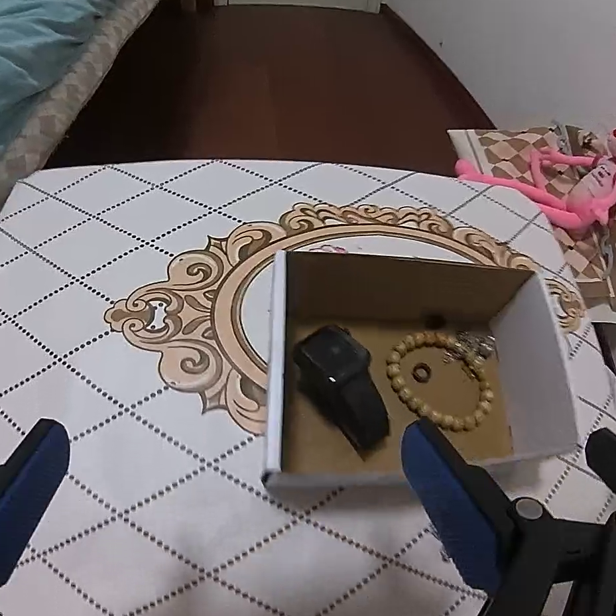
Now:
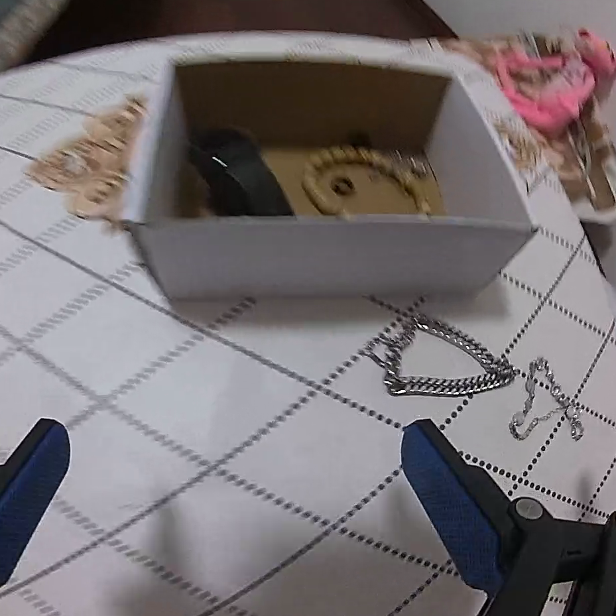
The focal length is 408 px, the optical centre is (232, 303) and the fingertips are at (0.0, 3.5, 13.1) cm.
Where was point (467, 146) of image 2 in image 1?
[534, 346]
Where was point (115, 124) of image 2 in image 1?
[198, 273]
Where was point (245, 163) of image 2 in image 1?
[353, 383]
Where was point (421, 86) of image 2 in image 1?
[501, 278]
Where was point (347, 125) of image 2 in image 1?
[428, 307]
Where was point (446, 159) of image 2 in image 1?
[511, 345]
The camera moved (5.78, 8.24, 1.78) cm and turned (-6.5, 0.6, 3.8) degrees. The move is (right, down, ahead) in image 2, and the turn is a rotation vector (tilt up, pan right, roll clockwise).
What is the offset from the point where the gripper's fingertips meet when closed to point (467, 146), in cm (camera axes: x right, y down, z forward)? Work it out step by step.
Match in image 1: (534, 346)
Lens distortion: too large to triangulate
Estimated depth ≈ 19.7 cm
Right of the camera ≈ 13.7 cm
Down from the camera ≈ -9.2 cm
From the fingertips = (right, down, depth) − fingertips = (13.7, -9.2, 19.7) − (0.0, 3.5, 13.1) = (13.7, -12.7, 6.6) cm
If I closed now, would that point be between the fingertips? no
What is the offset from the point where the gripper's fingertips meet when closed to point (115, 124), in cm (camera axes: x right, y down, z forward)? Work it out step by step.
Match in image 1: (198, 273)
Lens distortion: too large to triangulate
Estimated depth ≈ 28.4 cm
Right of the camera ≈ -9.1 cm
Down from the camera ≈ -13.9 cm
From the fingertips = (right, down, depth) − fingertips = (-9.1, -13.9, 28.4) − (0.0, 3.5, 13.1) = (-9.1, -17.4, 15.3) cm
If I closed now, would that point be between the fingertips? no
